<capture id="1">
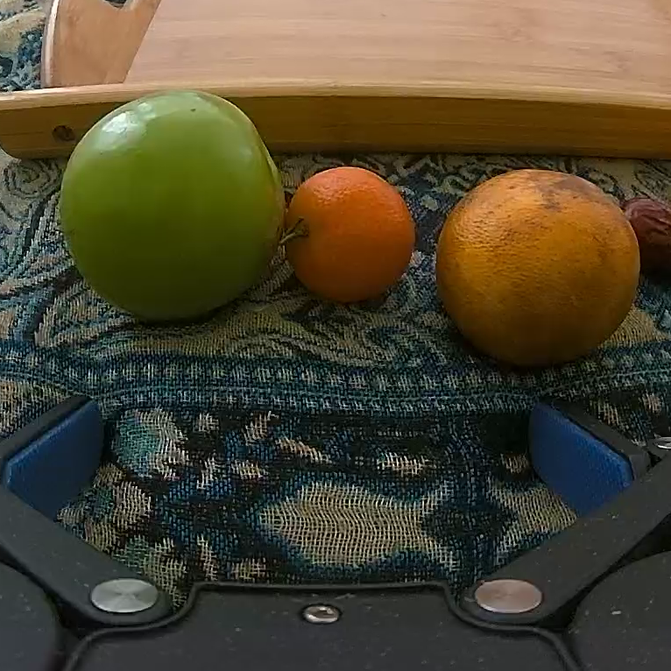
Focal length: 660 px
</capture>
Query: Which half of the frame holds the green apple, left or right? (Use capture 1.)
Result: left
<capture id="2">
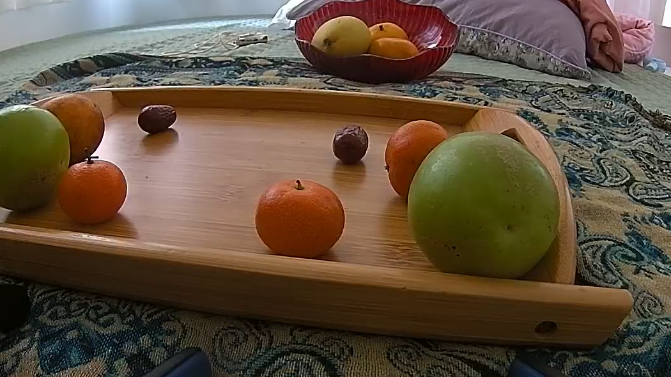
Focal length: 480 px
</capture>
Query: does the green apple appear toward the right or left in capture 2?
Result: right
